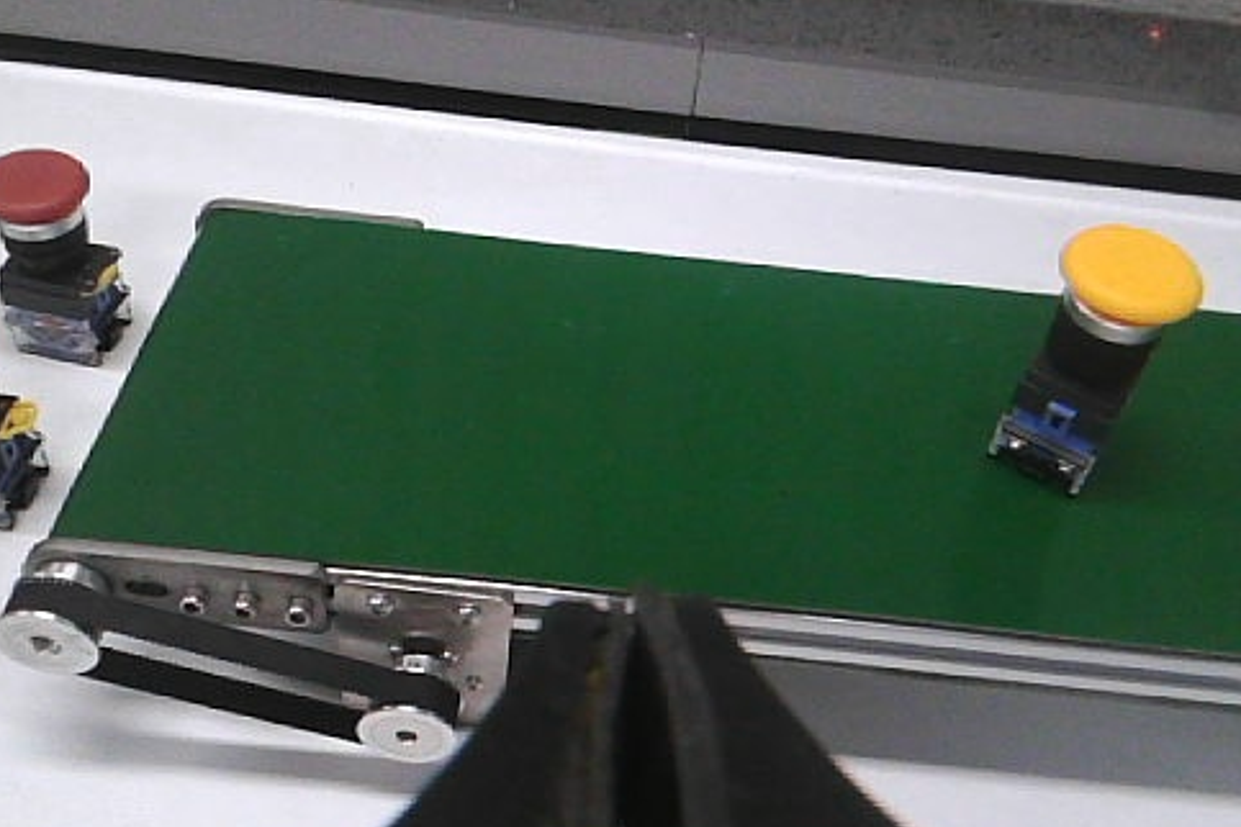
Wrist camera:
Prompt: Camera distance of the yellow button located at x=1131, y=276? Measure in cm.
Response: 33.8 centimeters.

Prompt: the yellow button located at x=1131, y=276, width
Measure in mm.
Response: 36 millimeters.

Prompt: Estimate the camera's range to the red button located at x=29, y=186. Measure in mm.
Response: 434 millimeters.

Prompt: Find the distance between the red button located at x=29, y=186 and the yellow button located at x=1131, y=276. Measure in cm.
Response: 35.4 centimeters.

